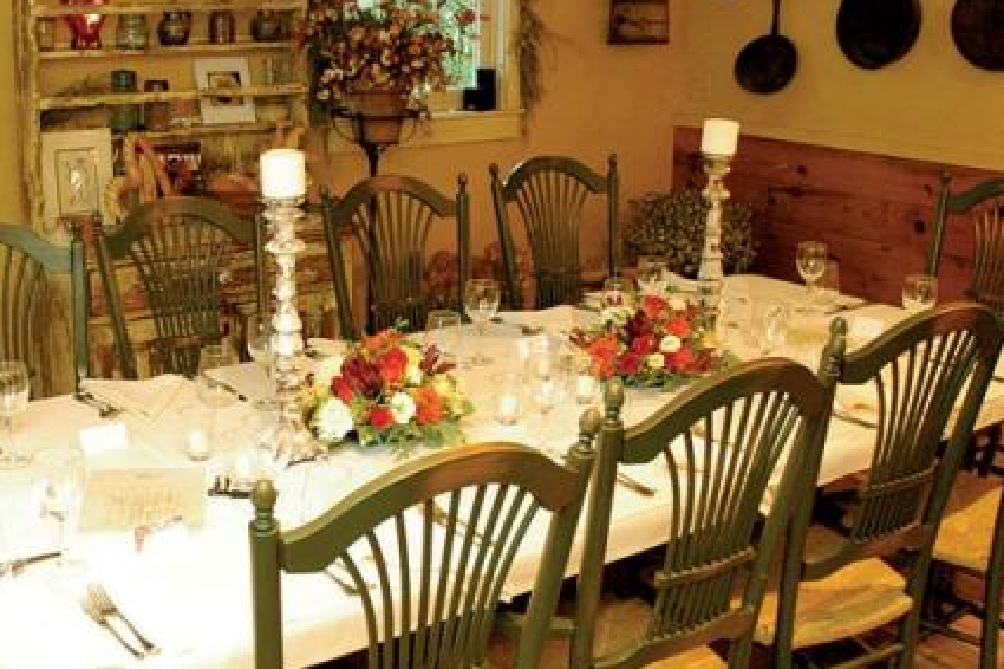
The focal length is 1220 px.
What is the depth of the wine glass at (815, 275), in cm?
312.9
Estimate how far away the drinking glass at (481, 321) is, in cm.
268.5
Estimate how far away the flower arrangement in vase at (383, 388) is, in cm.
219.9
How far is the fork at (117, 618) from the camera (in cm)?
170.3
